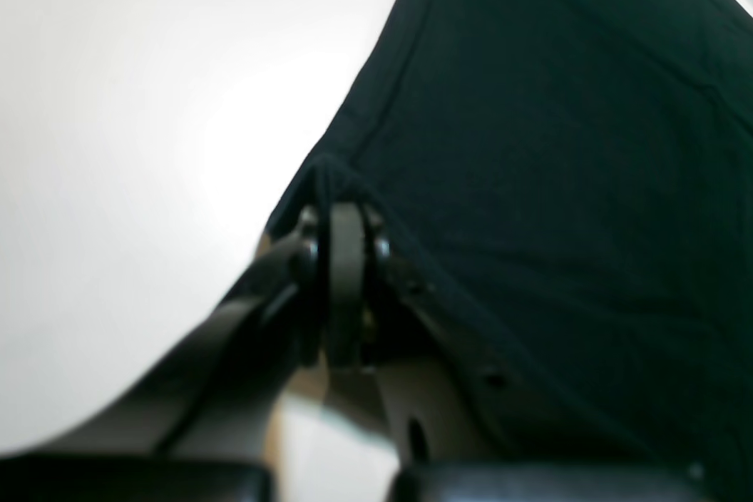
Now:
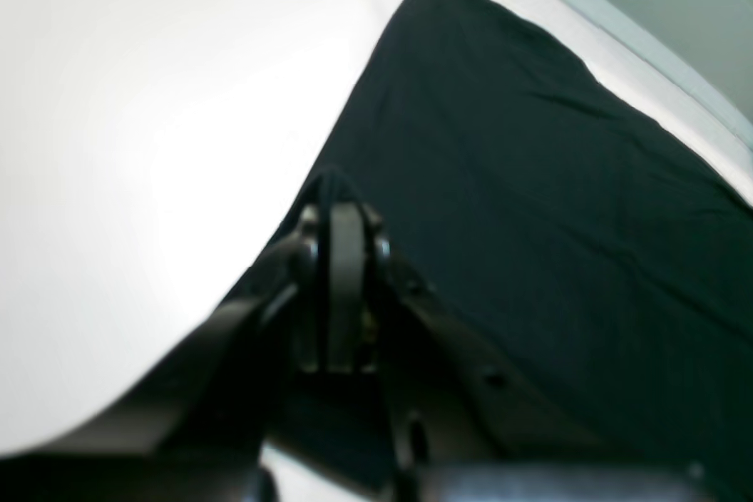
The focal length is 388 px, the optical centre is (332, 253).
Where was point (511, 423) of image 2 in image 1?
on the gripper
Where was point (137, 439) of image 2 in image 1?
on the gripper
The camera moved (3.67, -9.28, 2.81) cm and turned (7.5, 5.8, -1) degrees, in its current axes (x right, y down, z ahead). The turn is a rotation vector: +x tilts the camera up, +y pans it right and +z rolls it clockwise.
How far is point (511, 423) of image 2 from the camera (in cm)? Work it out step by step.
In image 1: it moves with the camera, so can't triangulate
Estimated depth ≈ 5.3 cm
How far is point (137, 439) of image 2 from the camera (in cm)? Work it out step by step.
In image 1: it moves with the camera, so can't triangulate
Estimated depth ≈ 4.8 cm
